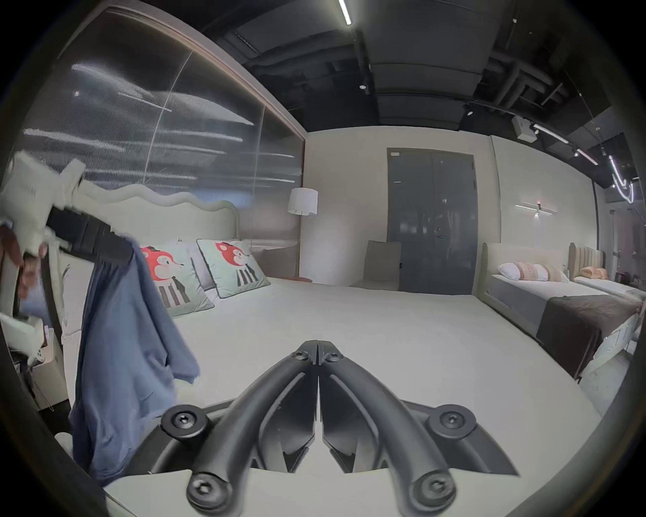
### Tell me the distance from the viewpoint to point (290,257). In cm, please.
280.5 cm

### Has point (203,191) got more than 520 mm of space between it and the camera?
yes

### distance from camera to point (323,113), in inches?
109.4 in

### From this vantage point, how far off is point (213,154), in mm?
1312 mm

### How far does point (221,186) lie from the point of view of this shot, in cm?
147.1 cm

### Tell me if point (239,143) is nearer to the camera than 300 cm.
yes

